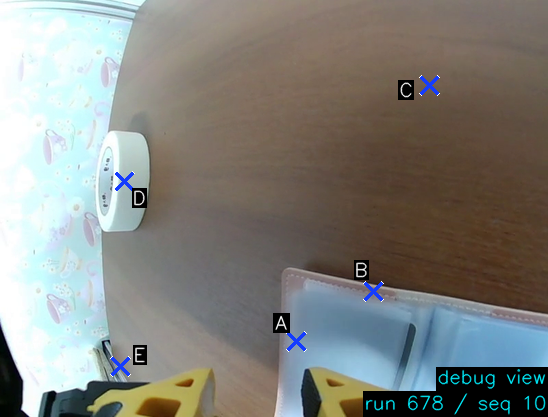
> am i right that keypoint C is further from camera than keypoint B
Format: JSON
{"value": false}
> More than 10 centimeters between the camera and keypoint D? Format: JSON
{"value": true}
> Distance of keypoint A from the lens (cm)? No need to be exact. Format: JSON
{"value_cm": 15}
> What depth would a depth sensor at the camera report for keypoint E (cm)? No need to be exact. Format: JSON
{"value_cm": 44}
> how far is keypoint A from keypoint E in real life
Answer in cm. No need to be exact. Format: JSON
{"value_cm": 46}
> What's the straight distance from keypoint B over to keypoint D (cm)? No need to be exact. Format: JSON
{"value_cm": 24}
